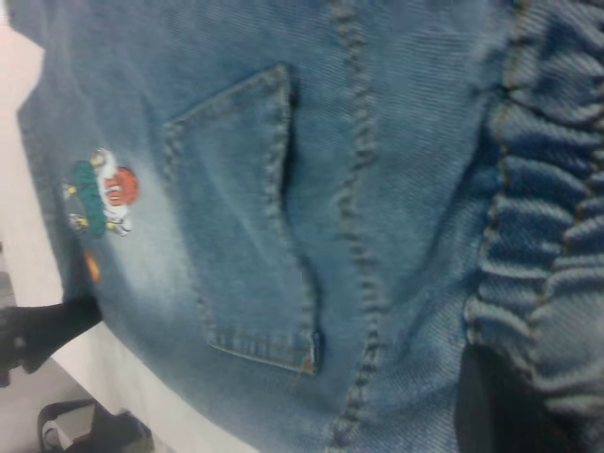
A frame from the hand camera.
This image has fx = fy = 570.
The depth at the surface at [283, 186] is 7 inches.
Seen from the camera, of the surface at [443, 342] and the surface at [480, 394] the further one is the surface at [443, 342].
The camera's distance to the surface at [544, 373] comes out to 4 inches.
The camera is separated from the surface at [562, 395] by 4 inches.
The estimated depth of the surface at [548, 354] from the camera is 4 inches.
